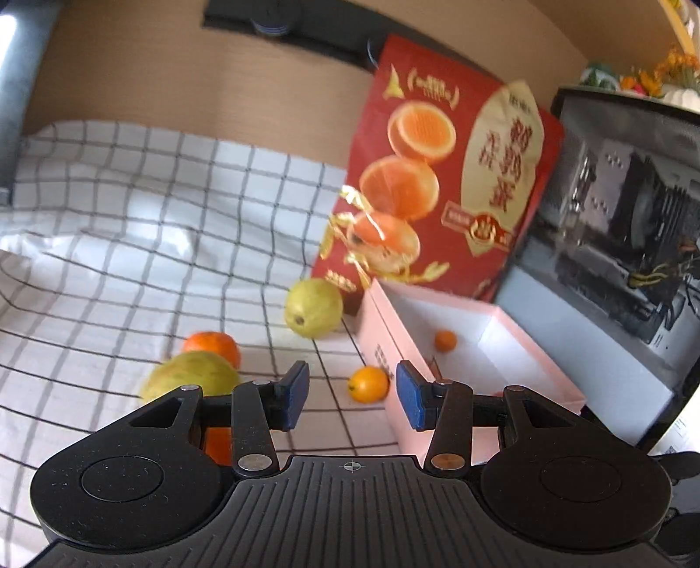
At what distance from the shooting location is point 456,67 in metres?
0.318

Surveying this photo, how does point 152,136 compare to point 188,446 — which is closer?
point 188,446

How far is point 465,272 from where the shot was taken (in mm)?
397

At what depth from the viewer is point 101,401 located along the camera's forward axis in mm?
175

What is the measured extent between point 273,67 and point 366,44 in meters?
0.120

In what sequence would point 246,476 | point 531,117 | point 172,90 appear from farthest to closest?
point 531,117 > point 172,90 > point 246,476

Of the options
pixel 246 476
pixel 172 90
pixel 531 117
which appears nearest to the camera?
pixel 246 476

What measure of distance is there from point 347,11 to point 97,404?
1.573 ft

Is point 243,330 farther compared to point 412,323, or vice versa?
point 412,323

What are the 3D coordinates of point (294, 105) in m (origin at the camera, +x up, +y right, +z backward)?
(0.230, -0.071, -0.360)

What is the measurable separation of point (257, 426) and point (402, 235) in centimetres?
32.2

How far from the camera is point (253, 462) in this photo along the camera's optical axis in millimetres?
61

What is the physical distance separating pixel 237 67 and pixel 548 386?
1.740 feet

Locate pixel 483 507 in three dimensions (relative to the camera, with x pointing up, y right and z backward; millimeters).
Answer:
(-41, 25, -47)

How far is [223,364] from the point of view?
19.0 cm

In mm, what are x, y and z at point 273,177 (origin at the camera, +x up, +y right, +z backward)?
(143, -99, -396)

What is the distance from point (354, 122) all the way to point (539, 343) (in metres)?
0.388

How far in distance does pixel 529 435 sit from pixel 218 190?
1.358 feet

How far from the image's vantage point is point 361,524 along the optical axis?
44 mm

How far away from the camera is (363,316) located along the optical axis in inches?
14.61

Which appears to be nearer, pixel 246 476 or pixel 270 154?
pixel 246 476

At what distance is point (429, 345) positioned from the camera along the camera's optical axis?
40.7cm

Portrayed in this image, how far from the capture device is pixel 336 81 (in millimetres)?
358
